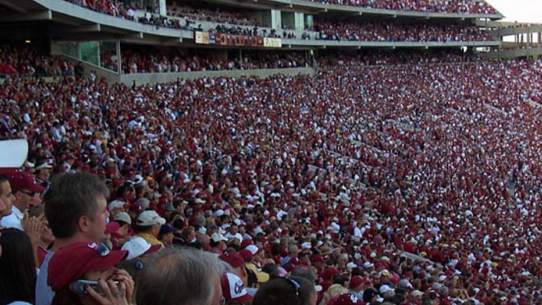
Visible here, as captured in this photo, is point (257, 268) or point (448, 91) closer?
point (257, 268)

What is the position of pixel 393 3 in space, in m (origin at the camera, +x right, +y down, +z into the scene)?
(10.19, -12.39, 53.24)

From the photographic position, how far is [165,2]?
37.9 metres

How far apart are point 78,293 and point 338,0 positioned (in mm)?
48464

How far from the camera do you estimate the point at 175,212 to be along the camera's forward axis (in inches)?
369

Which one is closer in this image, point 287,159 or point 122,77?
point 287,159

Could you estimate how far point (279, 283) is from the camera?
324cm

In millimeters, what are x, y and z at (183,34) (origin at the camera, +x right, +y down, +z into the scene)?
(-4553, -6106, 33081)

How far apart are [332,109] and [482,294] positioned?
800 inches

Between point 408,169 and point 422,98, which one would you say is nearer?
point 408,169

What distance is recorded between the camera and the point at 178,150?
17.7 m

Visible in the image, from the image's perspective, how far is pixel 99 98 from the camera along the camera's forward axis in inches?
766

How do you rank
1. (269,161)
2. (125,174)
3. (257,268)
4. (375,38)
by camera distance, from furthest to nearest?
1. (375,38)
2. (269,161)
3. (125,174)
4. (257,268)

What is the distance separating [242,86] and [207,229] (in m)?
23.3

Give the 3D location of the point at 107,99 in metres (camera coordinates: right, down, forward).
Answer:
(-5.10, -1.66, 19.85)

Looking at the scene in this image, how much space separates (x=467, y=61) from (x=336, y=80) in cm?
1956

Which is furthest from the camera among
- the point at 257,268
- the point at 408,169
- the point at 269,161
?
the point at 408,169

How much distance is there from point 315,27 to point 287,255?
4028cm

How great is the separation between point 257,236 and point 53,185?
683 cm

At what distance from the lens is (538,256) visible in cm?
1980

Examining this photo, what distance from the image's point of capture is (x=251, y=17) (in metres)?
44.6

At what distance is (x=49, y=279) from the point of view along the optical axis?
2859mm

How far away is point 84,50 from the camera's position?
28.1m
